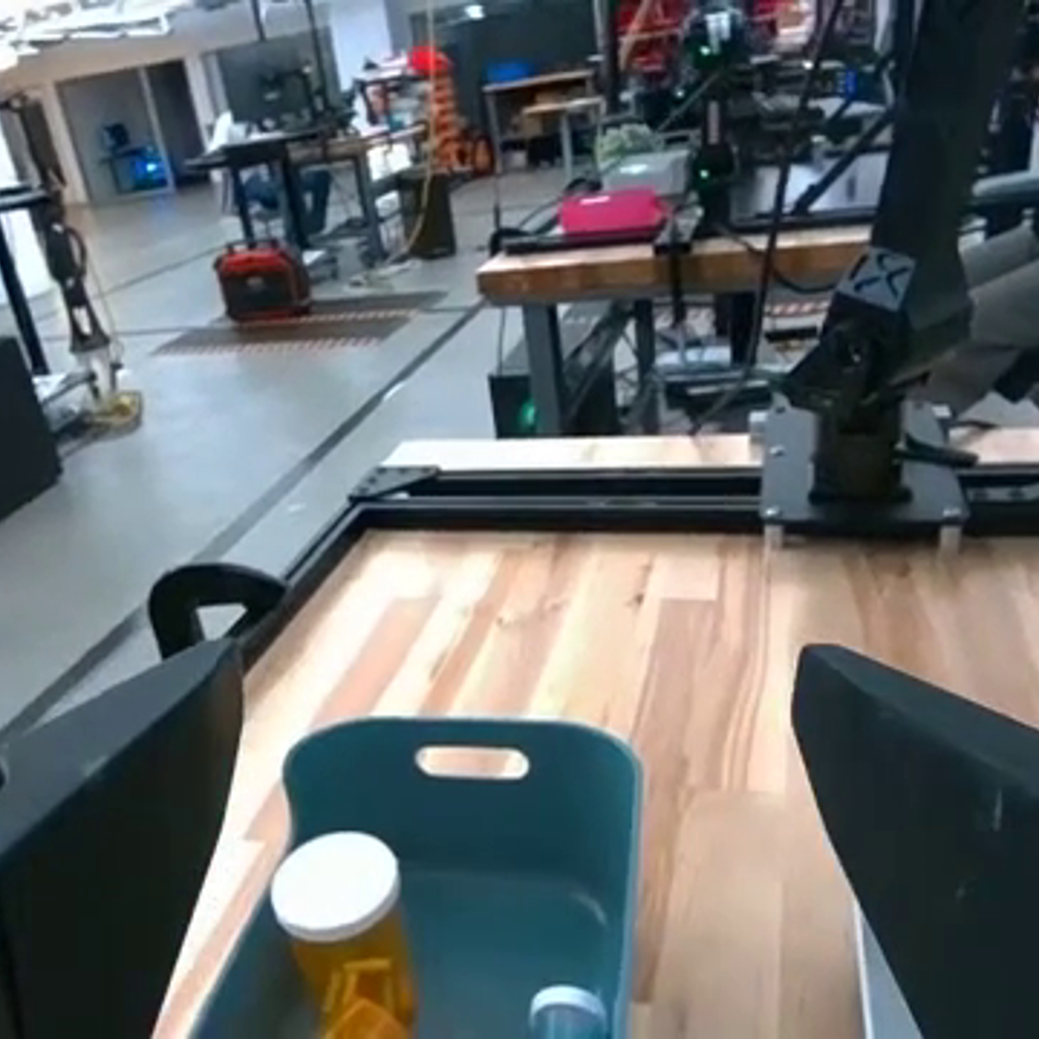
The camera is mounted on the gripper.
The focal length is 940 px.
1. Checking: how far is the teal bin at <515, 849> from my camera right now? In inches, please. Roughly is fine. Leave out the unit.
16
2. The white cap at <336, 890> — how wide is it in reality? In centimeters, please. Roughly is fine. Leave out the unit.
4
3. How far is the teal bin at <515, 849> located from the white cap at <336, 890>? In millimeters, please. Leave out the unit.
105
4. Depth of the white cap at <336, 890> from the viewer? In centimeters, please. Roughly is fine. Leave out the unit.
32
